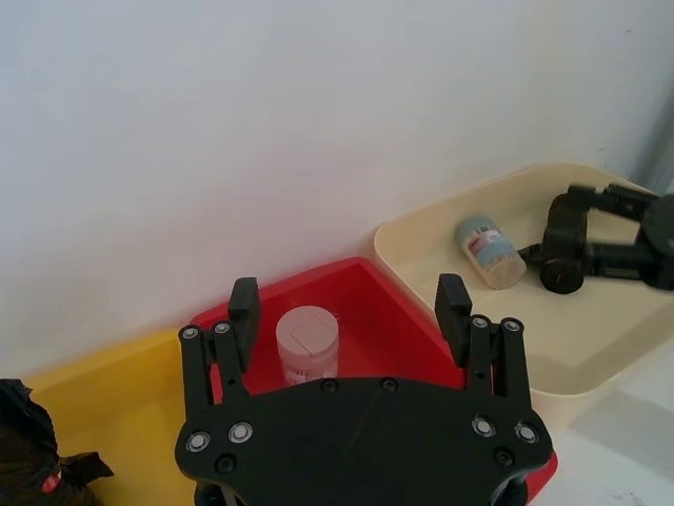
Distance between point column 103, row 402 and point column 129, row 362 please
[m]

0.038m.

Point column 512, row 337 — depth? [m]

0.142m.

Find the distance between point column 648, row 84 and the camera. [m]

0.601m.

